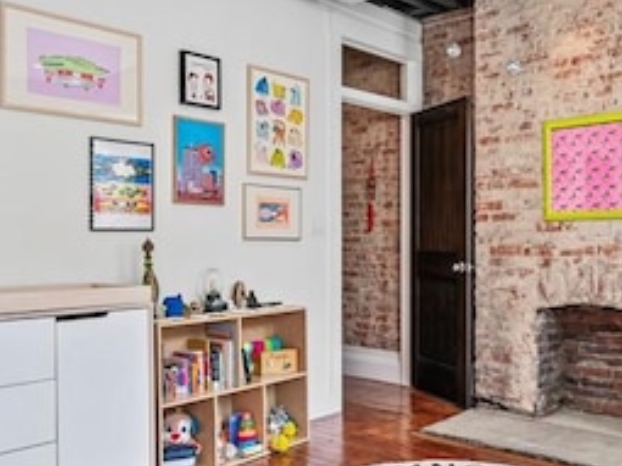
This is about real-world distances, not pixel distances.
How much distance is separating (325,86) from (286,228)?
101 centimetres

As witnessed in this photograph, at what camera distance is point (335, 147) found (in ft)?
15.7

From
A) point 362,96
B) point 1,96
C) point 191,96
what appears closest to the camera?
point 1,96

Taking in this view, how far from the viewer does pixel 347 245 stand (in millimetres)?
6197

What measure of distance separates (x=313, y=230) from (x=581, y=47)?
2.08m

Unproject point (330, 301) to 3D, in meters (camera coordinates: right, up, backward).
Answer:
(0.16, -0.46, -4.76)

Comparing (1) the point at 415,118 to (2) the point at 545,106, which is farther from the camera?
(1) the point at 415,118

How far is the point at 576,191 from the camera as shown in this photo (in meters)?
4.17

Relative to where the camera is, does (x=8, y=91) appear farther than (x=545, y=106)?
No

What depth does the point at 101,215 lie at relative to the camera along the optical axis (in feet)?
11.8

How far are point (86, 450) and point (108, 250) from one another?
101 centimetres

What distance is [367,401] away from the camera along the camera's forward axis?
5.10 m

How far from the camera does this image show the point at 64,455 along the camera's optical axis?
9.73 feet

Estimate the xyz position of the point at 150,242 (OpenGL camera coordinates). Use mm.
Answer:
(-783, -51, -3719)

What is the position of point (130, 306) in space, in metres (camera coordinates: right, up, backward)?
(-0.75, -0.32, -3.19)

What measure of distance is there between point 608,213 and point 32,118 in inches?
123

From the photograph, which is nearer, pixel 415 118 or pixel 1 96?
pixel 1 96

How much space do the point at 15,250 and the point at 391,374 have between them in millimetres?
3331

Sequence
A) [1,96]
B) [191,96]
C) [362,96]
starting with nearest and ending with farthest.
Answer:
[1,96], [191,96], [362,96]

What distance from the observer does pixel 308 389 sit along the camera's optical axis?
173 inches

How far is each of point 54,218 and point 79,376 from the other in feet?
2.66

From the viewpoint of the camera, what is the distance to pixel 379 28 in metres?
5.11

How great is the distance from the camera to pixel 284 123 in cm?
443
